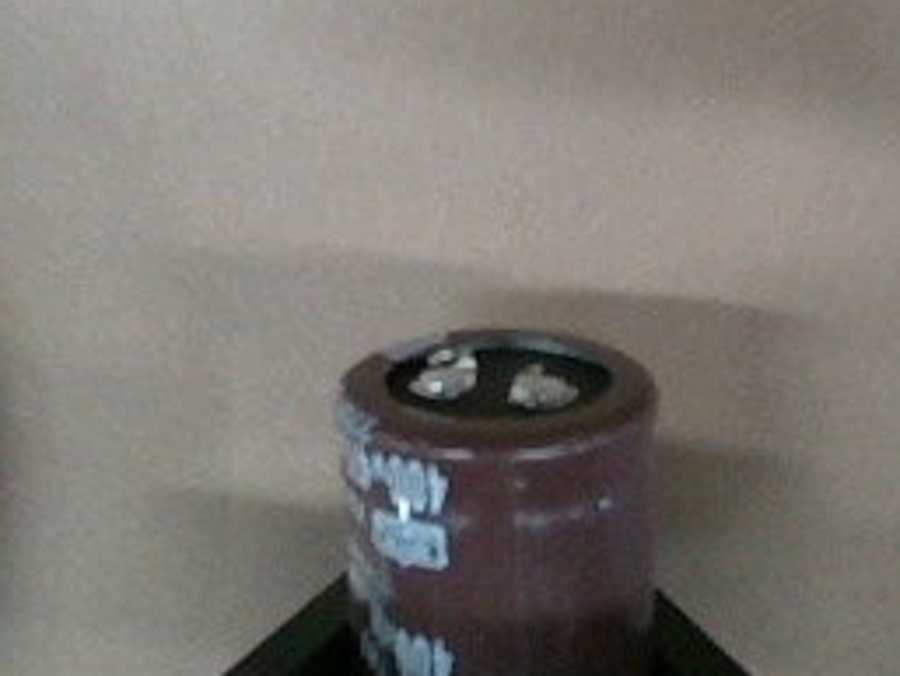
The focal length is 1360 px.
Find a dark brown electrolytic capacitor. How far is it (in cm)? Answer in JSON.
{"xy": [492, 446], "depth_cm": 11.6}
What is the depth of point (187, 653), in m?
0.174
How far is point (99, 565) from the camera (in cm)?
17.2
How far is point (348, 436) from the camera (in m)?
0.122
